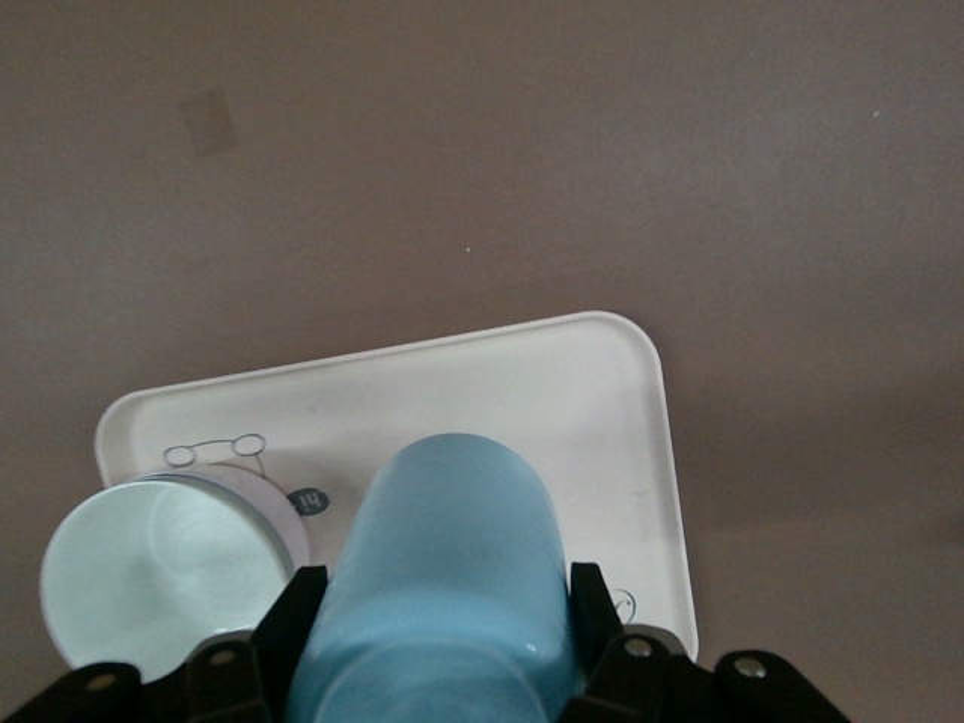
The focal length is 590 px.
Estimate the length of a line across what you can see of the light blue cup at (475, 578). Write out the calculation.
Actual size ≈ 5.5 cm
Endpoints: (333, 578), (564, 578)
Apparent size = 564 - 333 = 231 px
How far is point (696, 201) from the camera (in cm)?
28.9
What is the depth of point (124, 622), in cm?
29.8
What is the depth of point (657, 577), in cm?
31.8
